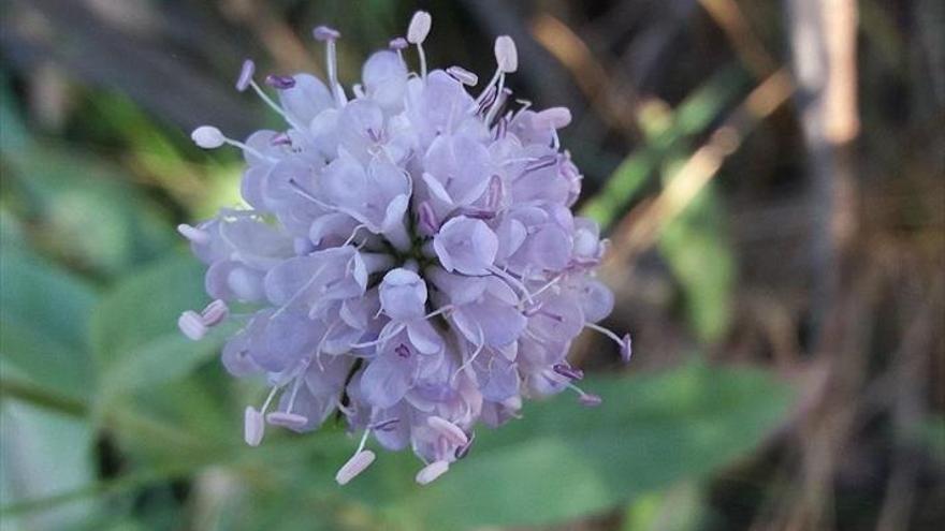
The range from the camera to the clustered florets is 9.8 cm.
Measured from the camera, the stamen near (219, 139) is 9.9 cm away.
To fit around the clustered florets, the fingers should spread 2.4 cm.
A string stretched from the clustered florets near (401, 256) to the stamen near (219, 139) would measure 1.2 cm.
